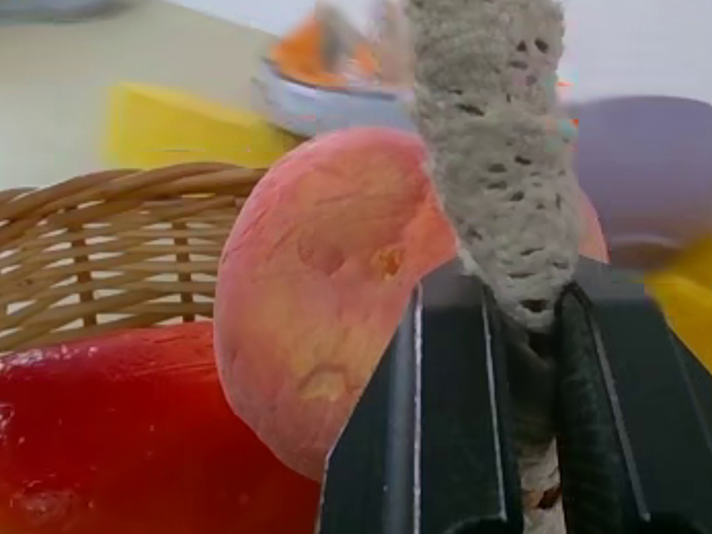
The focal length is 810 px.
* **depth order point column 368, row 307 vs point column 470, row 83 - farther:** Point column 368, row 307.
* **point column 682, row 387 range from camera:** 0.067 m.
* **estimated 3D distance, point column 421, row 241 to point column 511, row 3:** 0.058 m.
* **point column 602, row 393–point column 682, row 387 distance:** 0.007 m.
